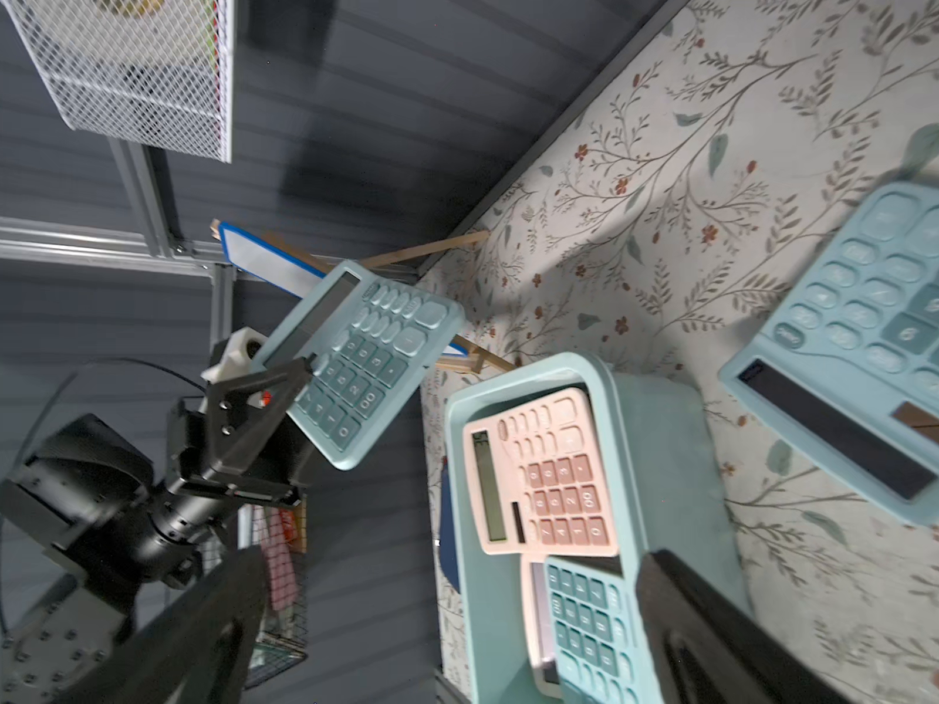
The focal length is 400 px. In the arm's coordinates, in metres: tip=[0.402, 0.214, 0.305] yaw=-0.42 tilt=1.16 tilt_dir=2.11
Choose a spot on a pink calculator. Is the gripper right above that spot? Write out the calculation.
Pink calculator: at (537, 482)
Spot straight below the gripper: (873, 470)
Gap right in the picture ≈ -0.196 m
Gap up in the picture ≈ -0.038 m
Picture right, in the arm's axes = (cos(yaw), sin(yaw)) = (cos(-0.42), sin(-0.42)) = (0.913, -0.408)
Picture up, in the arm's axes = (-sin(yaw), cos(yaw)) = (0.408, 0.913)
Move = gap right × picture right + gap up × picture up = -0.196 × (0.913, -0.408) + (-0.038) × (0.408, 0.913) = (-0.194, 0.045) m
Goal = tip + move = (0.402, 0.214) + (-0.194, 0.045) = (0.208, 0.259) m
Distance to move = √((-0.194)² + 0.045²) = 0.199 m
Lined up (within 0.02 m)? 0.199 ≥ 0.02, so no
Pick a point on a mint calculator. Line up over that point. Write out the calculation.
Mint calculator: at (603, 663)
Spot straight below the gripper: (873, 470)
Gap right in the picture ≈ -0.146 m
Gap up in the picture ≈ -0.157 m
Picture right, in the arm's axes = (cos(yaw), sin(yaw)) = (cos(-0.42), sin(-0.42)) = (0.913, -0.408)
Picture up, in the arm's axes = (-sin(yaw), cos(yaw)) = (0.408, 0.913)
Move = gap right × picture right + gap up × picture up = -0.146 × (0.913, -0.408) + (-0.157) × (0.408, 0.913) = (-0.197, -0.084) m
Goal = tip + move = (0.402, 0.214) + (-0.197, -0.084) = (0.205, 0.130) m
Distance to move = √((-0.197)² + (-0.084)²) = 0.214 m
Lined up before the move (within 0.02 m)? 0.214 ≥ 0.02, so no
